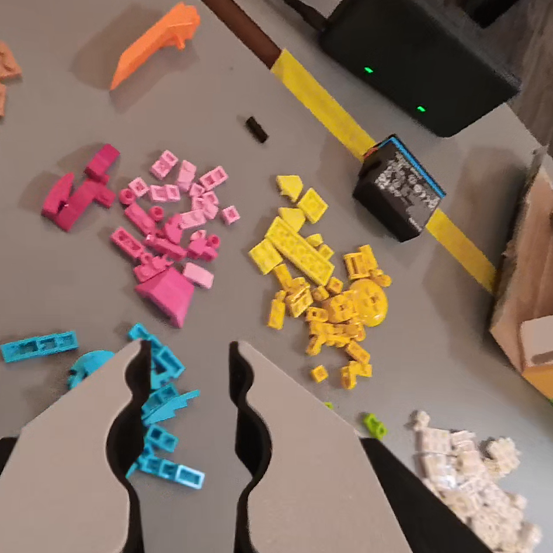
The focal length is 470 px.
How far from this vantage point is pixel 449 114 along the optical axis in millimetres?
403

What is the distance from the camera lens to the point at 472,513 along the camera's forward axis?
0.311m

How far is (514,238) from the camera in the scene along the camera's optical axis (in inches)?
15.85

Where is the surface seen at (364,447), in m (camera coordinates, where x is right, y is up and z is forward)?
(0.017, -0.034, 0.092)

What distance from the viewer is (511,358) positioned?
0.381 metres

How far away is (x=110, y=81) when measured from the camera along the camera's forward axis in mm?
268

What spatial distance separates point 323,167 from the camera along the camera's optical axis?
0.340 meters

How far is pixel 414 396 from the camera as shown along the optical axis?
0.322m

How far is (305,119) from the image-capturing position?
0.345 metres

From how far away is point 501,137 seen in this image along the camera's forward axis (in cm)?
47.5
